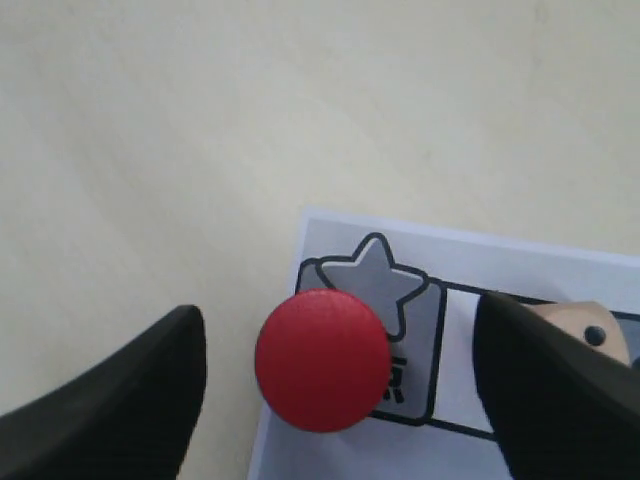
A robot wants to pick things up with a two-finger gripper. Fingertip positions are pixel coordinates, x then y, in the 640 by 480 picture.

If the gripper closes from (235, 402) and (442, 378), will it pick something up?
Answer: Yes

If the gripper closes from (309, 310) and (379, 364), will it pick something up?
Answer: No

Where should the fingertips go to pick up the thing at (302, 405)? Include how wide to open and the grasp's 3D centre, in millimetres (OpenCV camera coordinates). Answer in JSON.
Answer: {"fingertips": [[296, 268], [371, 448]], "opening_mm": 57, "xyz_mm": [4, 40, 150]}

